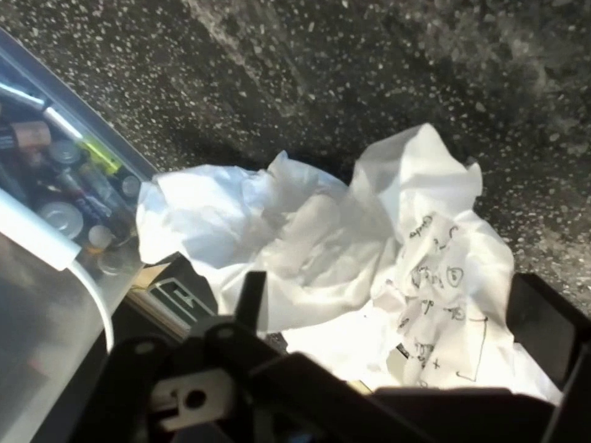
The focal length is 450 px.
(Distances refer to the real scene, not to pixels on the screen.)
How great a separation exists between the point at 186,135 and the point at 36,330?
0.383ft

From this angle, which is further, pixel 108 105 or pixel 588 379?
pixel 108 105

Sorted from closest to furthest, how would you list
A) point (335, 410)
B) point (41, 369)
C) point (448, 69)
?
point (335, 410), point (448, 69), point (41, 369)

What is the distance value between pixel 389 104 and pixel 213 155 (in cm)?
9.6

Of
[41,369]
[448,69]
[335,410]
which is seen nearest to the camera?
[335,410]

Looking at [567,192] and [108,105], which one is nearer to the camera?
[567,192]

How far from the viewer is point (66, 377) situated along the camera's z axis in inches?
8.90

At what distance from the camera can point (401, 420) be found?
7.6 cm

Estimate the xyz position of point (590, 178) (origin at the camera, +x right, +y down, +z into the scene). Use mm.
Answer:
(98, -14, 148)

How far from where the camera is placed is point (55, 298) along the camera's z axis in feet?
0.735

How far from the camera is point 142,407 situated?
87 millimetres

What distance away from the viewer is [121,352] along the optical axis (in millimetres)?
104

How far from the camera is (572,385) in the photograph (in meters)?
0.087

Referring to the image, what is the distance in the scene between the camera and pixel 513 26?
124 millimetres

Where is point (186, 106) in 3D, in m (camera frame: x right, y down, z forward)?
(-0.048, -0.052, 0.203)

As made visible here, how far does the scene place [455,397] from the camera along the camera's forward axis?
93mm

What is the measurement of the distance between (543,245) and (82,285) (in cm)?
21.5

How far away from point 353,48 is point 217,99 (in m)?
0.068

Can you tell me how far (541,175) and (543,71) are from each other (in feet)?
0.130

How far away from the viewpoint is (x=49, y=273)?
0.220m

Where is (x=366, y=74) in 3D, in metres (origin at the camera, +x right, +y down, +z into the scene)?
(0.024, -0.050, 0.154)
